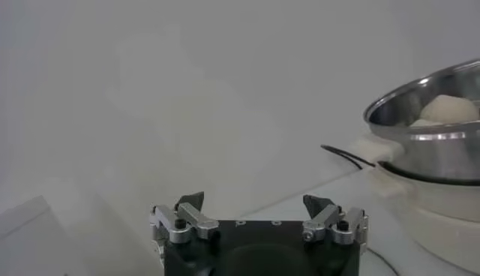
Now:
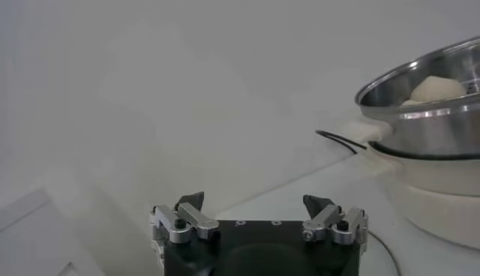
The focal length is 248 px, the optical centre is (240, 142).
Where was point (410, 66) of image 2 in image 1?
[420, 83]
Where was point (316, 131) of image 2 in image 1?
[321, 145]
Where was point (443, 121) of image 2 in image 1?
[458, 145]
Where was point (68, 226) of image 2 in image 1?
[66, 235]
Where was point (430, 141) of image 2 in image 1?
[443, 164]
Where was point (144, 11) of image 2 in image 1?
[152, 21]
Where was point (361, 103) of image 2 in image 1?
[370, 120]
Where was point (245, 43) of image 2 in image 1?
[252, 55]
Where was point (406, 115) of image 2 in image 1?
[417, 137]
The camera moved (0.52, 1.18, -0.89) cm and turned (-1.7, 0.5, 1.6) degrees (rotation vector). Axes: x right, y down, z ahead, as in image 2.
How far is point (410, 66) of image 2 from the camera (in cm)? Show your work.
Match in image 1: (420, 83)
Lens distortion: small
With the camera's turn undone = (420, 83) rotated by (1.7, -0.5, -1.6) degrees = (416, 71)
Parallax in x = 416 − 410 = 6 px, too small to triangulate
Estimated depth ≈ 46.7 cm
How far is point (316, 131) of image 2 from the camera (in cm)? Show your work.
Match in image 1: (321, 145)
Lens distortion: small
With the camera's turn undone = (321, 145) rotated by (1.7, -0.5, -1.6) degrees = (319, 135)
Parallax in y = 135 − 131 = 4 px, too small to triangulate
Estimated depth ≈ 67.8 cm
